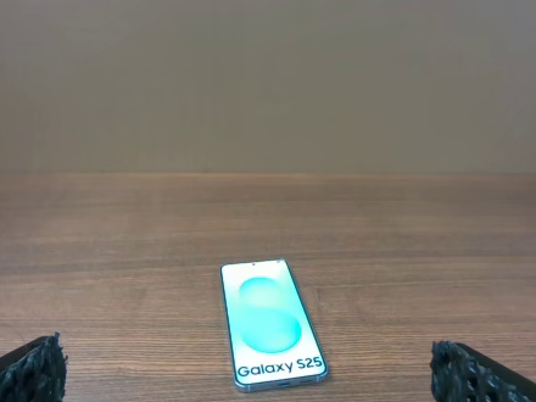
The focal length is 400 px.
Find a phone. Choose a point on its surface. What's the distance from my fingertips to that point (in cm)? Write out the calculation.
Where the fingertips would meet: pixel (252, 360), depth ~ 9.5 cm
Phone: pixel (278, 359), depth ~ 29.9 cm
Forward = object depth - fingertip depth = 29.9 - 9.5 = 20.4 cm
Right of the fingertips ~ 1.7 cm
Down from the fingertips ~ 7.2 cm
Distance = sqrt(forward**2 + right**2 + down**2) = sqrt(20.4**2 + 1.7**2 + 7.2**2) = 21.7 cm
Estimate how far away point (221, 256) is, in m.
0.424
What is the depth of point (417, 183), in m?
0.594
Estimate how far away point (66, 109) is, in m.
0.539
